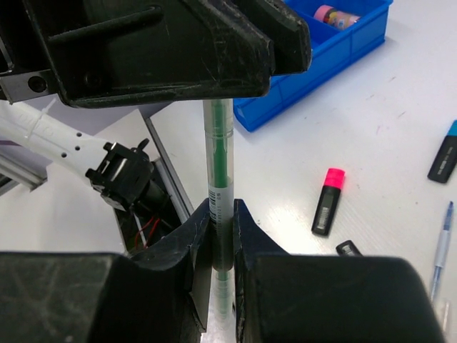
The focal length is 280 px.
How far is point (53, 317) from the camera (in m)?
0.029
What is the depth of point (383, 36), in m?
0.545
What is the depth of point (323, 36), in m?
0.583
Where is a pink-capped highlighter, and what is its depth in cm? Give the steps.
Position in the image: (327, 201)
Edge pixels: (319, 199), (338, 204)
Span in pixels = √((338 - 319)² + (204 - 199)²) = 20 px
Actual span ≈ 2.7 cm
Distance from the camera = focal length · actual span / span in pixels = 280 · 2.7 / 20 = 37.8 cm
